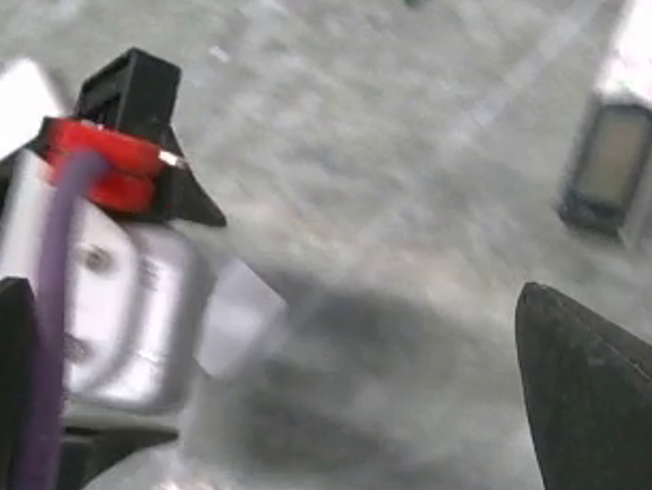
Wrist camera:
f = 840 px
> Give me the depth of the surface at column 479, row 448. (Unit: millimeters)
344 mm
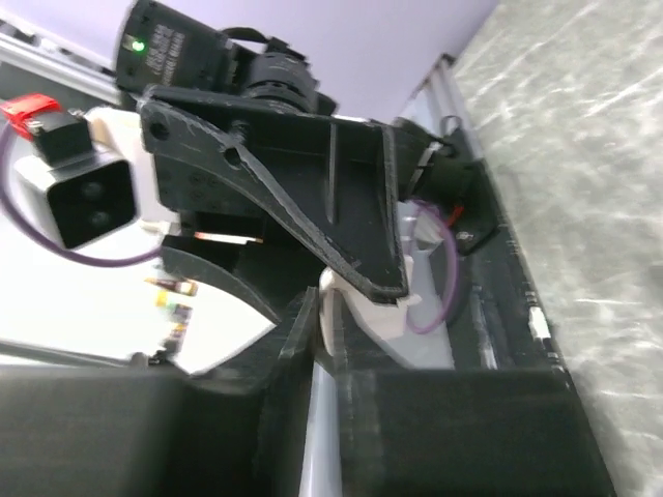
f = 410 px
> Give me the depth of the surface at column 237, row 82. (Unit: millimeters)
250 mm
